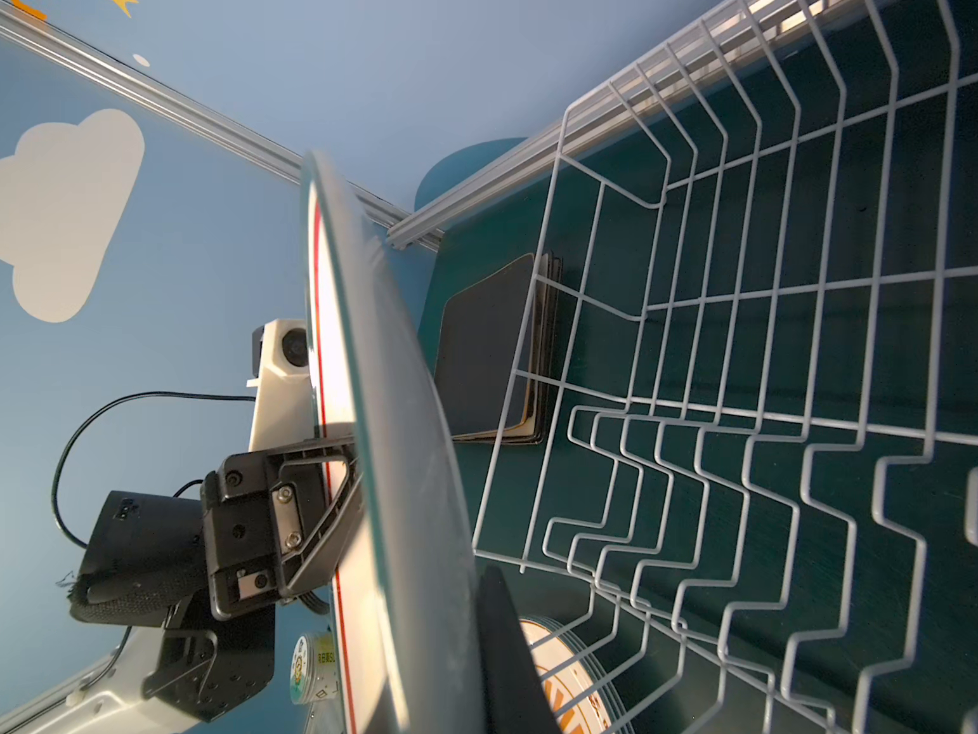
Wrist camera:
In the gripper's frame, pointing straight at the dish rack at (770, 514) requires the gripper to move down.
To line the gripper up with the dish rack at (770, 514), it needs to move 20.9 cm right.
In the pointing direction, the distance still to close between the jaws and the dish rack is 13.7 cm.
